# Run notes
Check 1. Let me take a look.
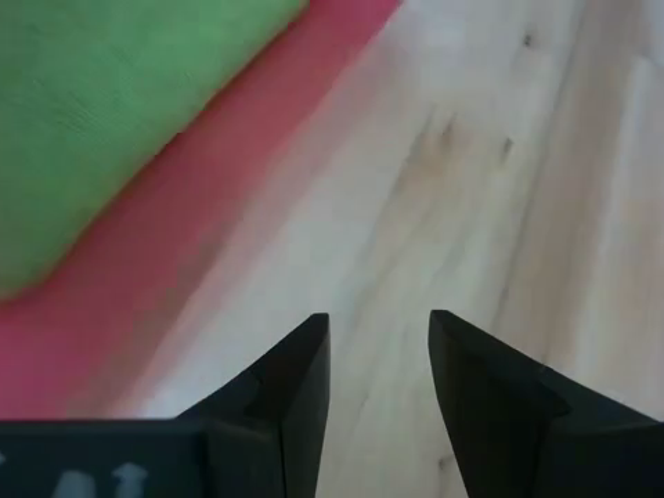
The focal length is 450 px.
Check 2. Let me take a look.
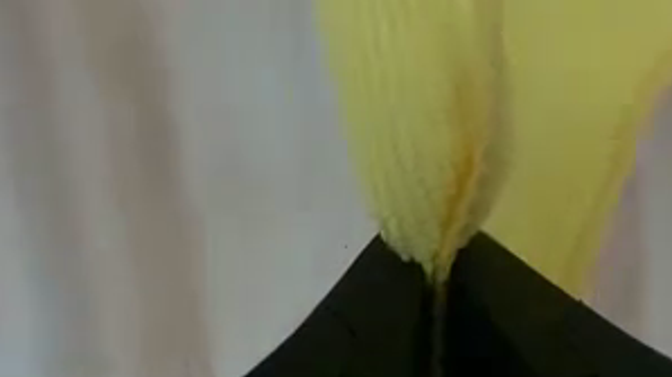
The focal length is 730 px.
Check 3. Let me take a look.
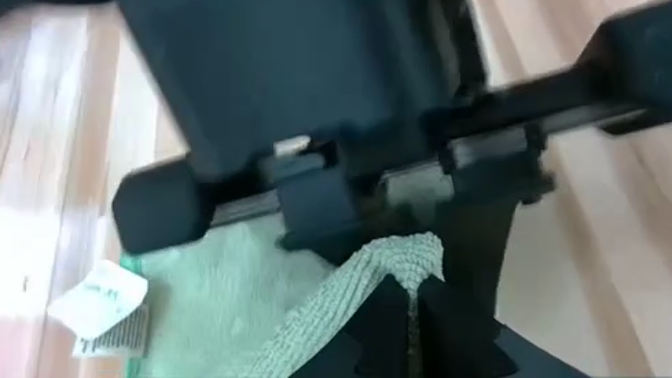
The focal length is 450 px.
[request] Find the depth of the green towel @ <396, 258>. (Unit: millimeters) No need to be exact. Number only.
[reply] 104
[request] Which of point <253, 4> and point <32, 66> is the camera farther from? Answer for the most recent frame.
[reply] point <32, 66>
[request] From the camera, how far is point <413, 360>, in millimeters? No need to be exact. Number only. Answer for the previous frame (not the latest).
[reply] 69
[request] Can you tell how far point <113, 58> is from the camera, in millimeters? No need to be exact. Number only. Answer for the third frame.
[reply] 366
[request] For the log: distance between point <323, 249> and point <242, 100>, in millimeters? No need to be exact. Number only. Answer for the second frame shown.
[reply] 50
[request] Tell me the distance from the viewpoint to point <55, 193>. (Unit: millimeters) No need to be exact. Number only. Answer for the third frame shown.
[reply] 323
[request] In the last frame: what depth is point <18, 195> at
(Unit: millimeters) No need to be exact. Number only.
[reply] 343
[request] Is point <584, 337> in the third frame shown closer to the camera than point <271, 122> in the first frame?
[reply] yes
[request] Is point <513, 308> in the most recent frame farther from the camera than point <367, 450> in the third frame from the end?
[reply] yes
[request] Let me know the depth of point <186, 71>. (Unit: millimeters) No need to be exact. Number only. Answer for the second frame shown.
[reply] 221
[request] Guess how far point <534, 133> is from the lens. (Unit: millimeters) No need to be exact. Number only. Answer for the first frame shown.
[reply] 204
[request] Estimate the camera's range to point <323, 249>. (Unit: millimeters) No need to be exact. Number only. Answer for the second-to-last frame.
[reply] 218
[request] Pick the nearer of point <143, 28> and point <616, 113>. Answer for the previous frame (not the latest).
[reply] point <616, 113>
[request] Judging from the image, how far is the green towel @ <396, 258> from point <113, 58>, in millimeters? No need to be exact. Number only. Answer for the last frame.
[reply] 344
